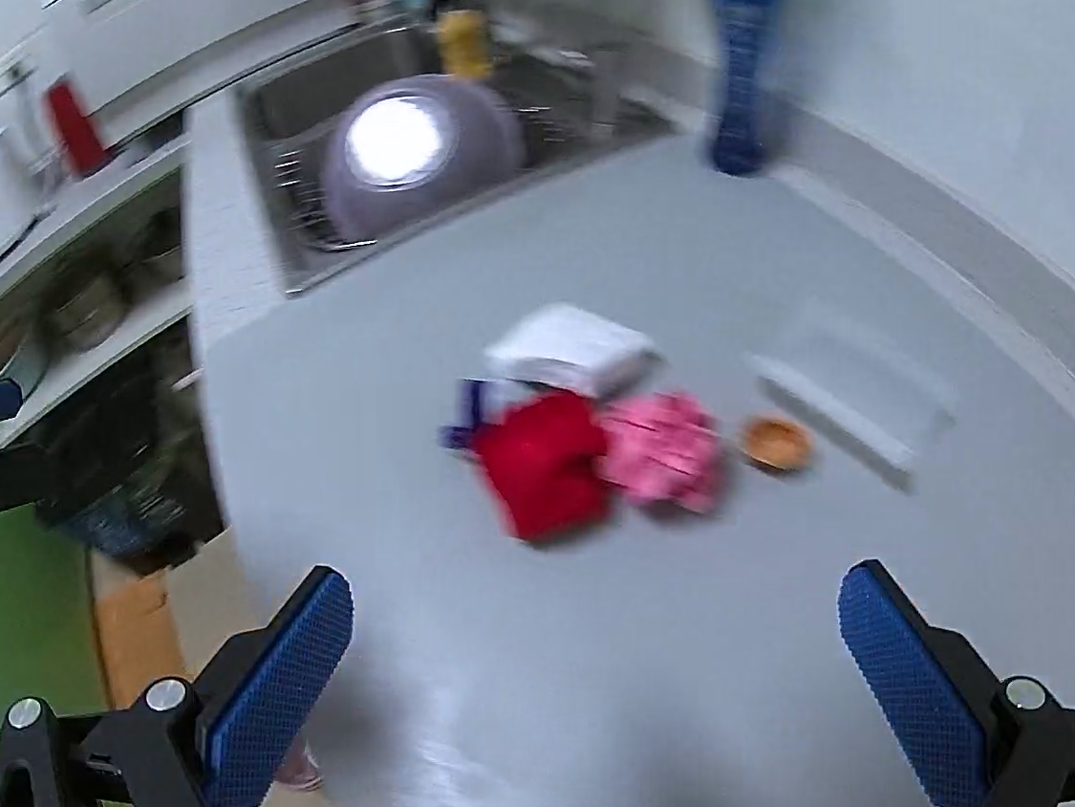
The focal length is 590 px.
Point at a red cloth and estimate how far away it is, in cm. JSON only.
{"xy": [541, 453], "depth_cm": 26.7}
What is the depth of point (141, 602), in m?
1.102
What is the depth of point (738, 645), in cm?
25.8
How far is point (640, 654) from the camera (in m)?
0.259
